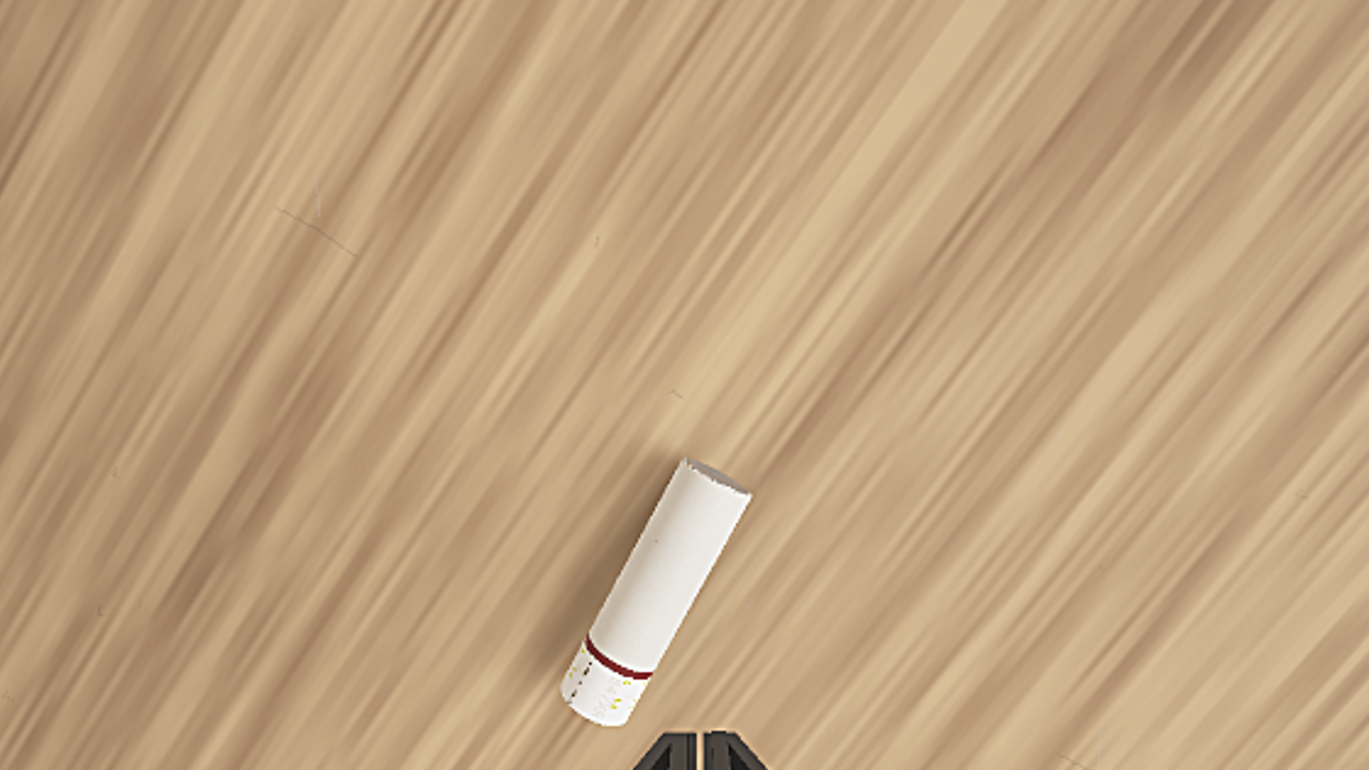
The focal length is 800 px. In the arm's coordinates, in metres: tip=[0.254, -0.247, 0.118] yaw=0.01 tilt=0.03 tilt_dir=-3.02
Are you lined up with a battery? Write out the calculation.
Battery: at (653, 592)
Going straight down, the gripper lands at: (704, 635)
Gap right in the image ≈ -0.008 m
Gap up in the image ≈ 0.014 m
Image right, in the arm's axes = (cos(yaw), sin(yaw)) = (cos(0.01), sin(0.01)) = (1.000, 0.010)
Image up, in the arm's axes = (-sin(yaw), cos(yaw)) = (-0.010, 1.000)
Move = gap right × image right + gap up × image up = -0.008 × (1.000, 0.010) + 0.014 × (-0.010, 1.000) = (-0.008, 0.014) m
New position = tip + move = (0.254, -0.247) + (-0.008, 0.014) = (0.246, -0.233) m
Length of the move = √((-0.008)² + 0.014²) = 0.016 m
Lined up (within 0.02 m)? 0.016 < 0.02, so yes
